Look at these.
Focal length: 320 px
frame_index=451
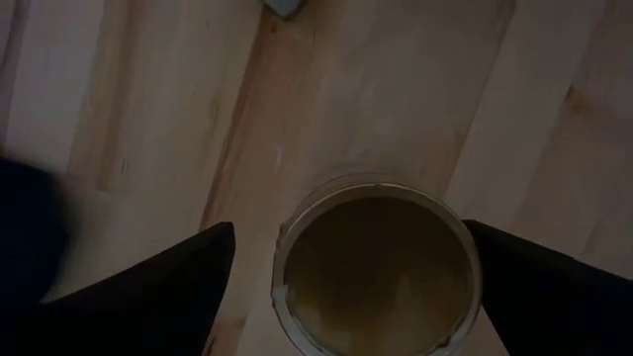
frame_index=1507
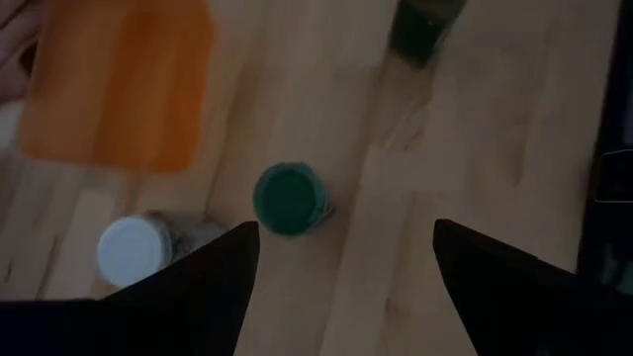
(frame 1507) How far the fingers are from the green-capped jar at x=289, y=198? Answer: Estimated at 89 mm.
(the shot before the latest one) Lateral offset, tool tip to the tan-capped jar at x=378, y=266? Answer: 7 mm right to line up with the tan-capped jar at x=378, y=266.
